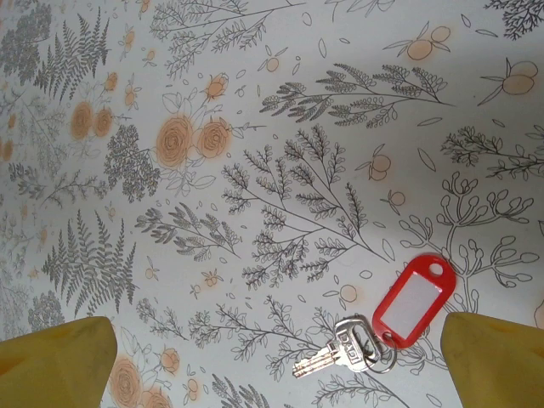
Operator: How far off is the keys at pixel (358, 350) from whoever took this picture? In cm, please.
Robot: about 16.6 cm
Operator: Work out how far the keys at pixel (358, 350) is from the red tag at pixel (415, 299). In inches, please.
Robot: about 1.5 in
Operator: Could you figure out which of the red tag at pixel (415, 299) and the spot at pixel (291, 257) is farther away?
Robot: the spot at pixel (291, 257)
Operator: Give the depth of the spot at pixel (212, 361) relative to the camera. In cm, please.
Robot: about 21.6 cm
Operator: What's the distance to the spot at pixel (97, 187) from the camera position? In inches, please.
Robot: about 12.1 in
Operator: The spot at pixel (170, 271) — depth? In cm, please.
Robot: about 24.5 cm
